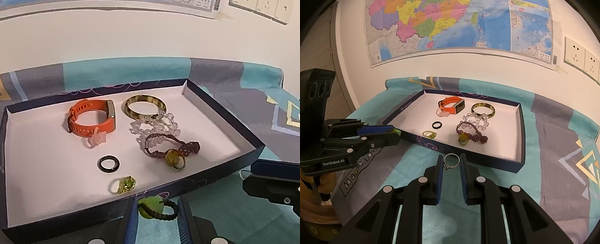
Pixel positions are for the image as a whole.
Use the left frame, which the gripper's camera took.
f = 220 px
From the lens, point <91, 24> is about 33 centimeters away.
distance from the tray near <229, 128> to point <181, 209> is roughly 22 centimeters
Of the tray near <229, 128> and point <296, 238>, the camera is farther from the tray near <229, 128>.
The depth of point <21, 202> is 17 centimeters.
